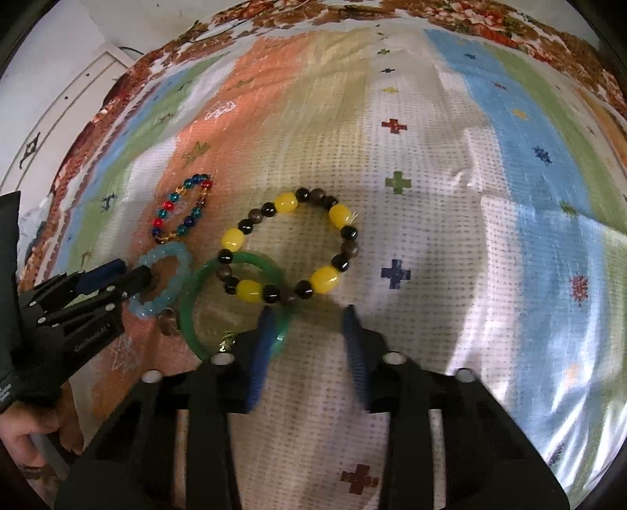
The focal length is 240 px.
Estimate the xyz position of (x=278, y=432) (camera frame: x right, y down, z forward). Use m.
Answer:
(-0.018, 0.093, 0.102)

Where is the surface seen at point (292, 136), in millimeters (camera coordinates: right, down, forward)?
(-16, -97, 177)

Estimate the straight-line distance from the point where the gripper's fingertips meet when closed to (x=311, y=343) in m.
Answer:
0.014

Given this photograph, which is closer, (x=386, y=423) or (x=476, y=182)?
(x=386, y=423)

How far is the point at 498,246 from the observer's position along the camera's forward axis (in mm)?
109

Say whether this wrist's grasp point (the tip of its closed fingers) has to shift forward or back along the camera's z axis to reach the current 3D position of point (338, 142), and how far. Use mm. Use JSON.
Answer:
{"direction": "forward", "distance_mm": 32}

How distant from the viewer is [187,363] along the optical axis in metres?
0.128

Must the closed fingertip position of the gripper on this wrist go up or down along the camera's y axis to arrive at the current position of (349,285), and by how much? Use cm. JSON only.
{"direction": "up", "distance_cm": 2.2}

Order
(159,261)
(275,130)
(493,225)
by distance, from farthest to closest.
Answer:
(275,130) > (159,261) > (493,225)

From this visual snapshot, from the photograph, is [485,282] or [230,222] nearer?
[485,282]

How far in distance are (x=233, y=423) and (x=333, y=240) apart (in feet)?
0.401

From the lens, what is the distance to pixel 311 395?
0.354 feet

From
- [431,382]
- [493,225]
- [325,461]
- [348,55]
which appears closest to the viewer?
[431,382]

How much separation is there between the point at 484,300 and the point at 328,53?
1.117 feet

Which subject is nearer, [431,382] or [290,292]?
[431,382]

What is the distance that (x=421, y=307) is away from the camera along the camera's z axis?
11.0cm

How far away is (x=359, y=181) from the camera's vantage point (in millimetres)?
145

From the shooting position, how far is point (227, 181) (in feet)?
0.582

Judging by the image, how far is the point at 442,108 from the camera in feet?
0.503

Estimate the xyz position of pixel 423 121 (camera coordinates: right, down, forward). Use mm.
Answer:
(87, -106, 153)

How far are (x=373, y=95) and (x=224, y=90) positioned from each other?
210 millimetres

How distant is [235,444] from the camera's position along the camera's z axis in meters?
0.102

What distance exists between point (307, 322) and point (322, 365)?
0.024m

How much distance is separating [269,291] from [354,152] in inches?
4.26

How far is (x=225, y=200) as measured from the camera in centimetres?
17.0

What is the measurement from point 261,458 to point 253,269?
4.48 inches

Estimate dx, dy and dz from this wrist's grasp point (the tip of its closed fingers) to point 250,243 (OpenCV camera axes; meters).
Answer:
(-0.040, -0.045, 0.020)
